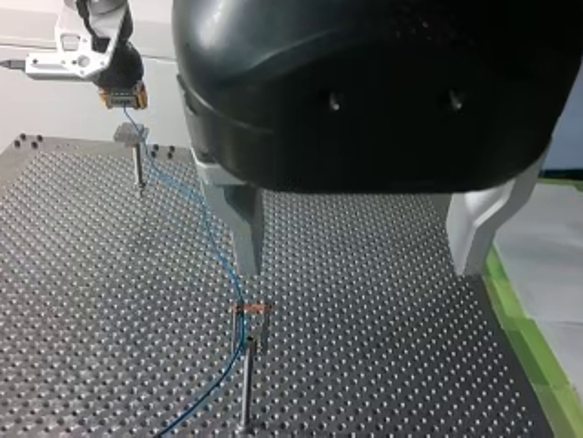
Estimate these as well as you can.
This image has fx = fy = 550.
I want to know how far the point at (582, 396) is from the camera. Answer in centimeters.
~63.1 centimeters.
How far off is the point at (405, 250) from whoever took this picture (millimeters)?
~855 millimeters.
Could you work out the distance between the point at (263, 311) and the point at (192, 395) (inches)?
~6.6 inches.
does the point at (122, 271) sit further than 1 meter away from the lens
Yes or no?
No.
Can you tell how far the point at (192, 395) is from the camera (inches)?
~23.3 inches.
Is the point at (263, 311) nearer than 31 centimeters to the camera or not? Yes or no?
No.
